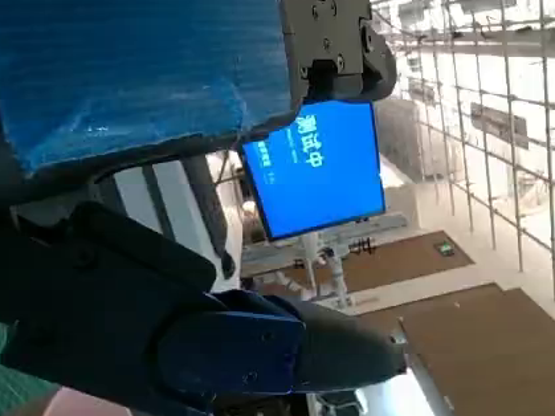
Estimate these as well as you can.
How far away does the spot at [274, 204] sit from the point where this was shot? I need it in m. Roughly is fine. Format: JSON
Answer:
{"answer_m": 1.4}
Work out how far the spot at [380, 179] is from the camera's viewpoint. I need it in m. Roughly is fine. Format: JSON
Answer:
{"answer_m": 1.4}
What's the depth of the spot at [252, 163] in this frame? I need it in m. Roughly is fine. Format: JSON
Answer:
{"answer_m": 1.3}
